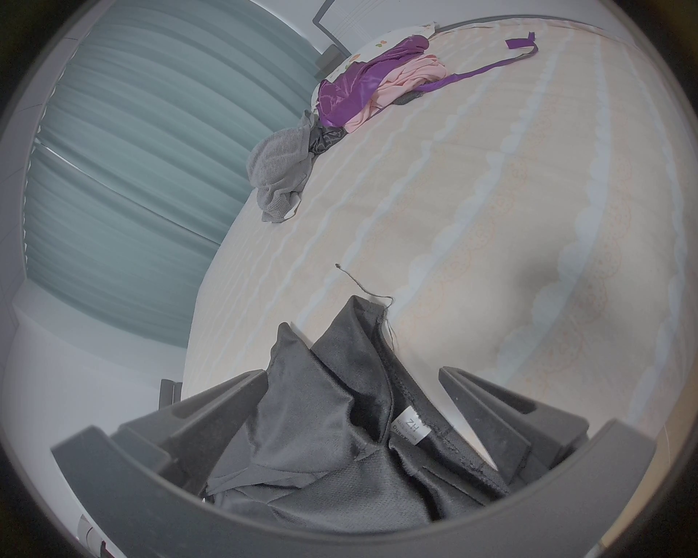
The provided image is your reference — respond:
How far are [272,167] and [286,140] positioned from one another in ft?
0.277

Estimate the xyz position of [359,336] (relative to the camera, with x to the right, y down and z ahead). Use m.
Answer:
(0.007, 0.039, 0.124)

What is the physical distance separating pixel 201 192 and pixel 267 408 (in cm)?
159.0

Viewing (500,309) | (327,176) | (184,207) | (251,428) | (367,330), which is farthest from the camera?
(184,207)

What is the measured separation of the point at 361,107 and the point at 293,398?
0.464 m

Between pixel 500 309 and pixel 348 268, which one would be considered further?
pixel 348 268

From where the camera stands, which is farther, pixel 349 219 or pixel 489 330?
pixel 349 219

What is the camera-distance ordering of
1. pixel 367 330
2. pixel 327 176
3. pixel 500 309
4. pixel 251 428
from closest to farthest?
pixel 500 309
pixel 367 330
pixel 251 428
pixel 327 176

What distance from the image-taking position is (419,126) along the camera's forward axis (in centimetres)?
18.8

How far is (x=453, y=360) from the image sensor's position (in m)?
0.093

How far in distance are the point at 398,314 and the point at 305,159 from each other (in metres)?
0.403

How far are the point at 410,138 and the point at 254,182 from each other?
0.316m

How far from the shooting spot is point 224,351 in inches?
13.64

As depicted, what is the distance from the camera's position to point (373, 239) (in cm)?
17.0

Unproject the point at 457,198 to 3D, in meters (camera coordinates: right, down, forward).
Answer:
(0.083, -0.062, 0.126)

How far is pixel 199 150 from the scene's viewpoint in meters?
0.935

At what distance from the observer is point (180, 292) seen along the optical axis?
1.450 meters

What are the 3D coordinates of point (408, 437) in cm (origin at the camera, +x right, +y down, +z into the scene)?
(3.4, 9.2, 8.7)

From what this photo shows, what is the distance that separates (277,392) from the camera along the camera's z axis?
16.9cm

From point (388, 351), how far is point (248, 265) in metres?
0.411

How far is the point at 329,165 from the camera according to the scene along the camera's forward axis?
31.9 centimetres

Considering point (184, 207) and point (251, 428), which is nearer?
point (251, 428)

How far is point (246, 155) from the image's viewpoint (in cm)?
110.7
